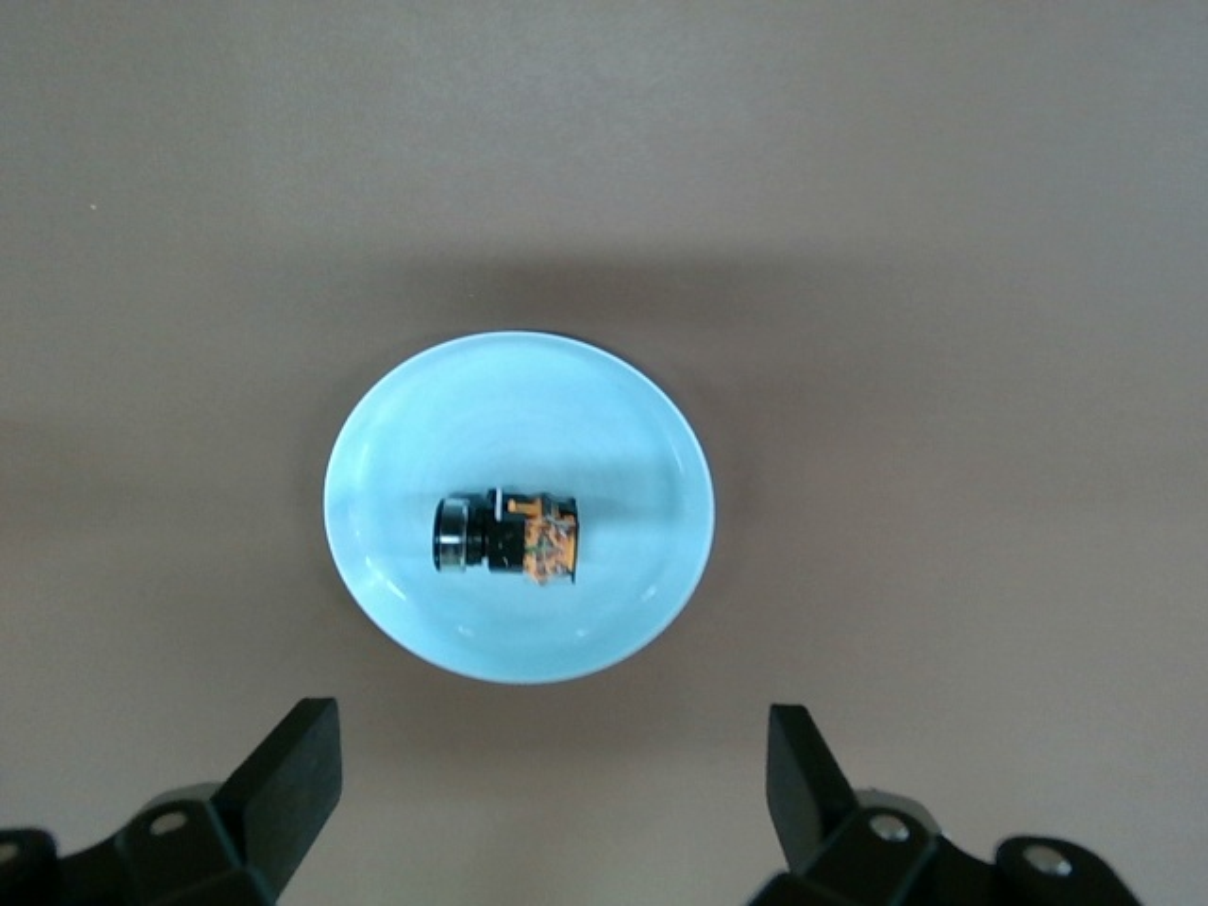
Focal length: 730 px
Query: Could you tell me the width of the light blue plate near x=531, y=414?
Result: 7.2 in
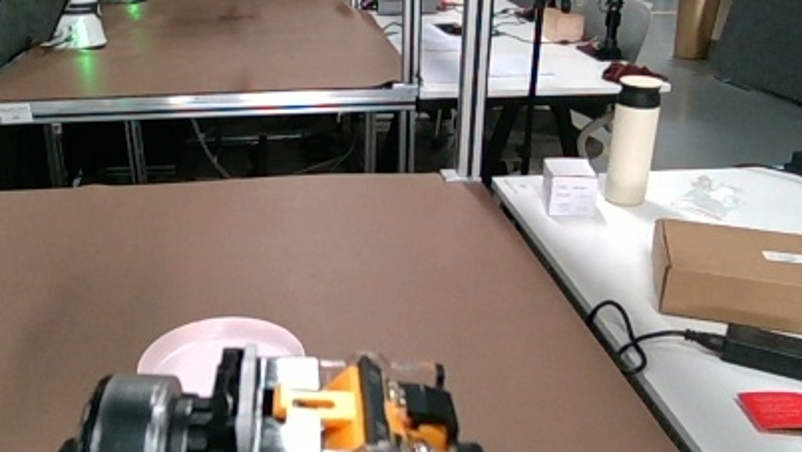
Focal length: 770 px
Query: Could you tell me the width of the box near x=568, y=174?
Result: 3.4 in
